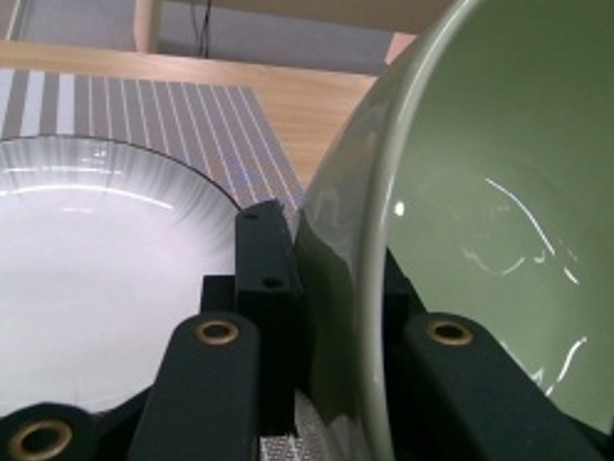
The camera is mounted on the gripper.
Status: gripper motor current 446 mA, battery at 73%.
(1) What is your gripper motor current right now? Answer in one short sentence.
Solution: My gripper motor current is 446 mA.
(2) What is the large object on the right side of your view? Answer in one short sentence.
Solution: It is a green bowl.
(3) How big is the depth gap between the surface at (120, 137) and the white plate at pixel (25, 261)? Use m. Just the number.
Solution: 0.109
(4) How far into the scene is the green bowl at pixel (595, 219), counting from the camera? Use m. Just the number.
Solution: 0.140
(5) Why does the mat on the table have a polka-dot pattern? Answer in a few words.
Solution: It's striped, not polka-dotted.
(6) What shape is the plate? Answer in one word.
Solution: Round
